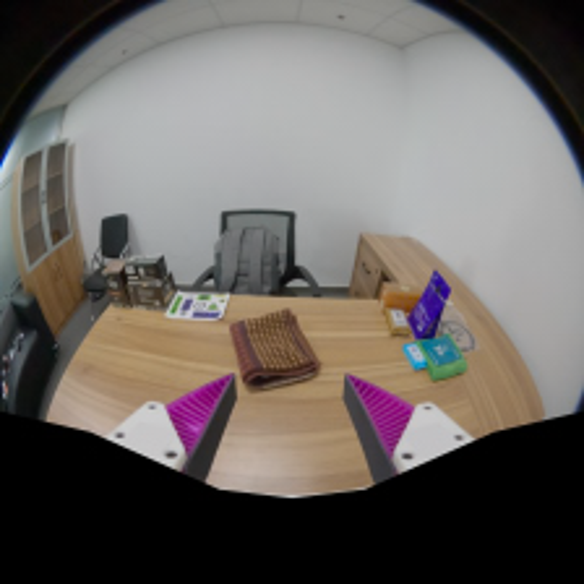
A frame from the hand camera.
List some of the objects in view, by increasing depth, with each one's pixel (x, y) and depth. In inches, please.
- green box: [444, 358]; 19.7 in
- brown folded cloth: [272, 348]; 20.3 in
- blue small box: [413, 353]; 21.1 in
- brown cardboard box: [116, 275]; 21.9 in
- brown cardboard box: [139, 267]; 22.1 in
- purple snack bag: [423, 321]; 23.3 in
- brown cardboard box: [152, 293]; 23.8 in
- brown cardboard box: [397, 321]; 24.7 in
- brown cardboard box: [394, 295]; 27.0 in
- gray backpack: [246, 259]; 42.5 in
- black office chair: [280, 222]; 47.0 in
- wooden side cabinet: [371, 272]; 48.6 in
- black office chair: [113, 238]; 59.6 in

